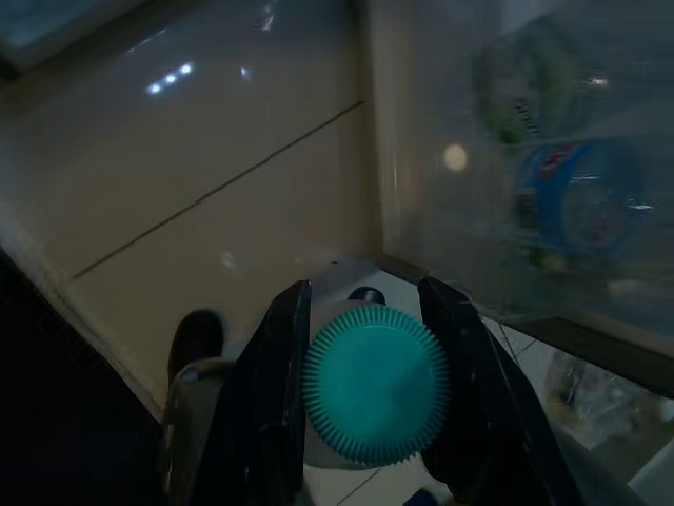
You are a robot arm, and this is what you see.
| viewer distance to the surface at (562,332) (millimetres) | 348 |
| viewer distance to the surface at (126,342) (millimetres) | 622 |
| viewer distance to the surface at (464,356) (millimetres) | 79 |
